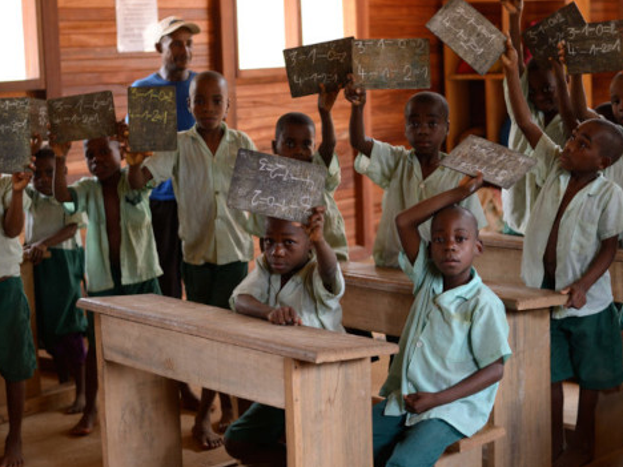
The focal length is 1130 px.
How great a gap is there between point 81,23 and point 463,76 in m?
3.06

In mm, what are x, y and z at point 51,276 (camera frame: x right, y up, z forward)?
(-1080, -176, 4754)

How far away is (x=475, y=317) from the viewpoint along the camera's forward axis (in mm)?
3085

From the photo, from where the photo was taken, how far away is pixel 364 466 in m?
2.94

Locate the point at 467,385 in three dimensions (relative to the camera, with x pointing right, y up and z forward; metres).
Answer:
(0.42, -0.41, 3.05)

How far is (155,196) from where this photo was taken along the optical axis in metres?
4.92

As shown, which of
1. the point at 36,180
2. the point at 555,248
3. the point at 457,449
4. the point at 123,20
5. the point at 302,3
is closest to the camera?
the point at 457,449

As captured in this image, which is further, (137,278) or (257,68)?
(257,68)

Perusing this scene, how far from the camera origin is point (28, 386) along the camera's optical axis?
4790 millimetres

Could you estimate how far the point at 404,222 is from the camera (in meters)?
3.25

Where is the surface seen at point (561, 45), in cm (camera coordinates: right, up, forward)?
(92, 69, 412)

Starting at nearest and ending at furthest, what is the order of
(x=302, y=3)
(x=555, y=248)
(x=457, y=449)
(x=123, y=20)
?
(x=457, y=449) → (x=555, y=248) → (x=123, y=20) → (x=302, y=3)

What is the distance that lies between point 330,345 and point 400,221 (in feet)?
1.93

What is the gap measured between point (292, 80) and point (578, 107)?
3.76ft

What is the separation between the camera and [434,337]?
3129 millimetres

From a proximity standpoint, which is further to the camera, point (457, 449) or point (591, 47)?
point (591, 47)

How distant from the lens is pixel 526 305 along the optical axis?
10.8 feet

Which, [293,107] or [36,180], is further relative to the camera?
[293,107]

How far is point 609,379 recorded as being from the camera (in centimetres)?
360

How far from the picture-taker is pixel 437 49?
27.0ft

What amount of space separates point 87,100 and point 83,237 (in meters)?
1.98

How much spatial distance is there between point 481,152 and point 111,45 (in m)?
3.22

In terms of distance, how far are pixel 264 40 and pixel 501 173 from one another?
4.10 meters
